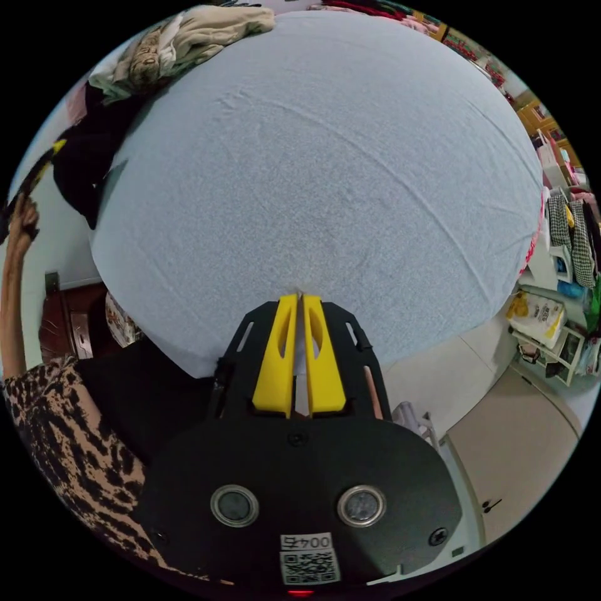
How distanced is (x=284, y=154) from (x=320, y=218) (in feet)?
0.414

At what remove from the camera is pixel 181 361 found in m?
0.370

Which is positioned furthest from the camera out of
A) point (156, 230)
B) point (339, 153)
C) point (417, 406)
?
point (417, 406)

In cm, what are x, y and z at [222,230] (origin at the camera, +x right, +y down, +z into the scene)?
(-13.0, -12.7, 26.1)

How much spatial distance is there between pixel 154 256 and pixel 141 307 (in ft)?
0.506

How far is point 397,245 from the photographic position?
0.225 metres

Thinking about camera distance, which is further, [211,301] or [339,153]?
[211,301]

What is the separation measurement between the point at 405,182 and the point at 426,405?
2.020 m

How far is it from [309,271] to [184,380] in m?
0.406

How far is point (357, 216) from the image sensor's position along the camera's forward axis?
0.225 meters

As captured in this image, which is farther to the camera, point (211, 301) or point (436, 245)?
point (211, 301)

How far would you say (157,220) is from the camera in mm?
278

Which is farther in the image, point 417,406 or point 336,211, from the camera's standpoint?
point 417,406

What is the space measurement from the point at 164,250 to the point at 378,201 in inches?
15.92

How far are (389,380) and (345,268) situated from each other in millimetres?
1458

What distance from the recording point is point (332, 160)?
20.9cm

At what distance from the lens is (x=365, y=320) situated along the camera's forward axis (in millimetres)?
258

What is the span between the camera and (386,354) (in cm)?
26.6

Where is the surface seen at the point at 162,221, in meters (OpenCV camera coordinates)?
(-0.290, -0.178, 0.277)

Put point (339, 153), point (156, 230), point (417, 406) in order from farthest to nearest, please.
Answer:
point (417, 406)
point (156, 230)
point (339, 153)

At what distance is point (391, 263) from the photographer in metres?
0.232

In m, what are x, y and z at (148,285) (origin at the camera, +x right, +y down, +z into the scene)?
(-0.361, -0.052, 0.323)

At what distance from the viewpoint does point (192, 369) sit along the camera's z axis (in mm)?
368
